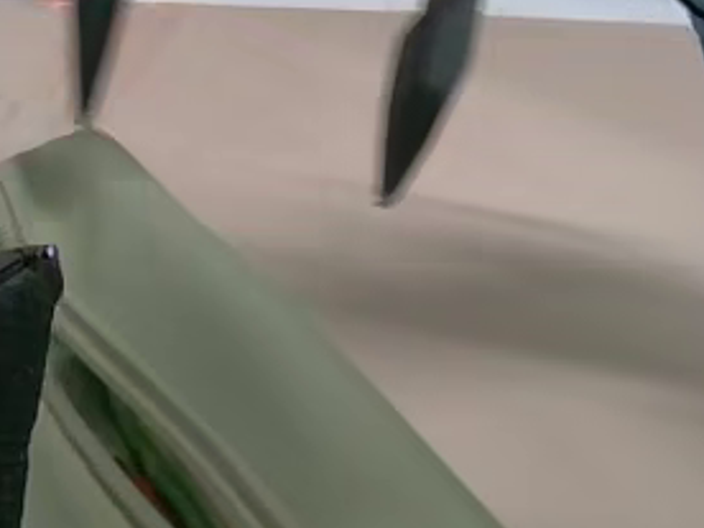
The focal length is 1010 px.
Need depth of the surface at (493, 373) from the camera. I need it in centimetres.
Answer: 39.5
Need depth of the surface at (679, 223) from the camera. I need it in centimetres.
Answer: 49.0
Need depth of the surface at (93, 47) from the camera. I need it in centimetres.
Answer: 27.0
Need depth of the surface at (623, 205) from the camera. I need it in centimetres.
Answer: 50.3
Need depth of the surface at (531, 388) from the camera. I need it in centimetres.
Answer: 39.0
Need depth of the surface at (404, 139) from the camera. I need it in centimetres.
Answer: 27.4
